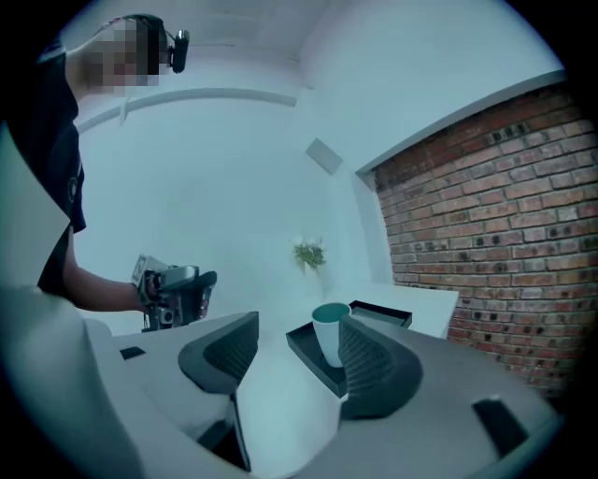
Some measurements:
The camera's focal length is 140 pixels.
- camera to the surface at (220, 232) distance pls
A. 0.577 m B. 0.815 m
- A. 0.577 m
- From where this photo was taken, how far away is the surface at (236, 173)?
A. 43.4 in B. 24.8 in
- B. 24.8 in
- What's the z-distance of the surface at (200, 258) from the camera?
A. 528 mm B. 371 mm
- A. 528 mm
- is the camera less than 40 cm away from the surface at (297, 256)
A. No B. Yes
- A. No
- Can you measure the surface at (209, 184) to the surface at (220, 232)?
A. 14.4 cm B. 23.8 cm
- B. 23.8 cm
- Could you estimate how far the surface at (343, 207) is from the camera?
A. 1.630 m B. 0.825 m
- B. 0.825 m
